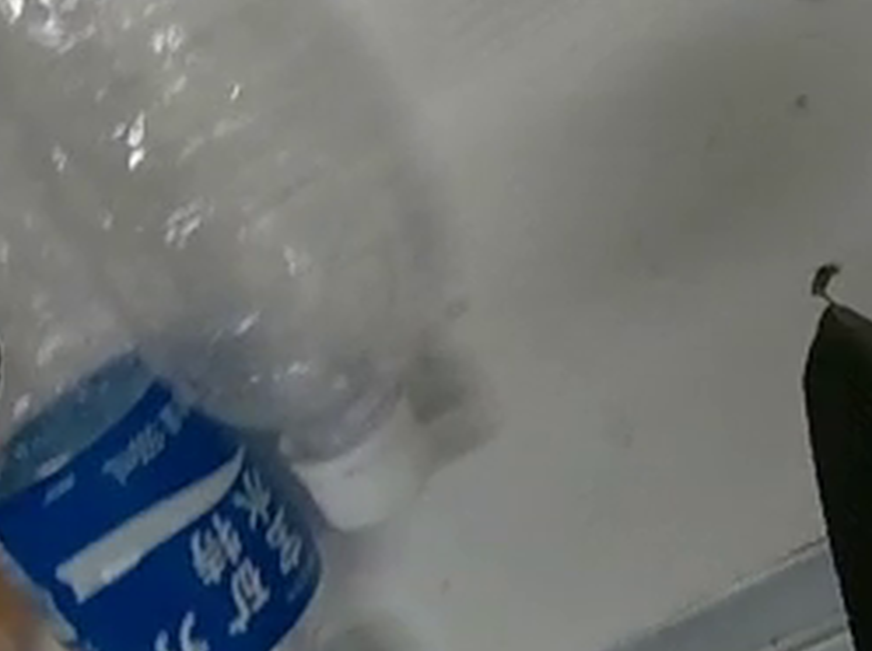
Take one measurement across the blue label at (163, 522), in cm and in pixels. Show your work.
Actual size ≈ 5.7 cm
Opposite edges: (54, 622), (247, 448)
Size in pixels = sqrt((247 - 54)^2 + (622 - 448)^2) = 260 px
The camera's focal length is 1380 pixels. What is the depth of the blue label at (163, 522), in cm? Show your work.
Distance from the camera = focal length * actual size / size in pixels = 1380 * 5.7 / 260 = 30.3 cm
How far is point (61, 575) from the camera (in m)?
0.305
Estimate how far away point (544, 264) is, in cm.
34.1
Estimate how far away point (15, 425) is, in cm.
36.5
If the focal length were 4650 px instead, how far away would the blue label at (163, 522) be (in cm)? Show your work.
Distance from the camera = focal length * actual size / size in pixels = 4650 * 5.7 / 260 = 101.9 cm
